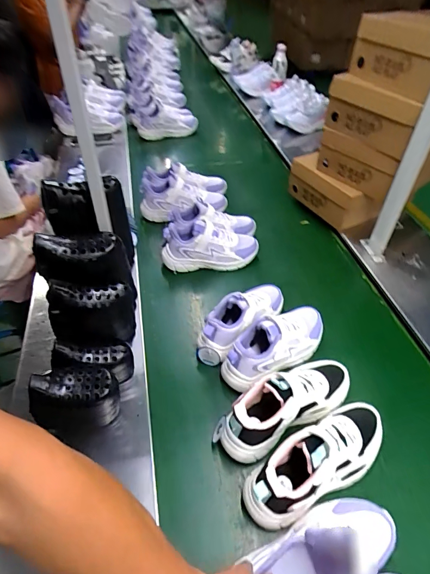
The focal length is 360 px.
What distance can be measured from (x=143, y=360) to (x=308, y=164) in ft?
2.268

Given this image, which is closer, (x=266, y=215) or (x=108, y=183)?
(x=108, y=183)

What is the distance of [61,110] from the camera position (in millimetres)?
1381

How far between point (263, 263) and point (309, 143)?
73.8 centimetres

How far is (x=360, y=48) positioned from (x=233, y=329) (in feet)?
2.251

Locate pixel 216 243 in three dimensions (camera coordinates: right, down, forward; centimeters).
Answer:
(0.3, -10.6, 88.3)

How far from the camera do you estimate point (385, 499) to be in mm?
570

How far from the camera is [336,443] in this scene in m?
0.536

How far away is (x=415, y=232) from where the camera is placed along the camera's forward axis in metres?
1.105

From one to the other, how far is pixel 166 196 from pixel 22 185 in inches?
38.21

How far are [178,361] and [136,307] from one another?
16.1 centimetres

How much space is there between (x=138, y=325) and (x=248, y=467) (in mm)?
343

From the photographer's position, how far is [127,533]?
28.2 cm

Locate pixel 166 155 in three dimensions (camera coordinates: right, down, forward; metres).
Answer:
(-0.211, -0.569, 1.566)

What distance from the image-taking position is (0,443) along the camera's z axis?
245 mm

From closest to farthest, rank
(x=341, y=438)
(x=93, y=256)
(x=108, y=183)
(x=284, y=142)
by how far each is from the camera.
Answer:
(x=341, y=438) < (x=93, y=256) < (x=108, y=183) < (x=284, y=142)

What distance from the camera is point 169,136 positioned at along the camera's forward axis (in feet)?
4.946

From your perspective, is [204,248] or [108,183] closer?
[108,183]

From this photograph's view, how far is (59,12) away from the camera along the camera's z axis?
445mm

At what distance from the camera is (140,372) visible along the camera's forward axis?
0.692m

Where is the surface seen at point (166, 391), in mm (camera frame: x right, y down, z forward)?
(-91, 195, 676)

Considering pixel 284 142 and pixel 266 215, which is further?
pixel 284 142

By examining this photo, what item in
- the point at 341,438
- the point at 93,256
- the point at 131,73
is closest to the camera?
the point at 341,438
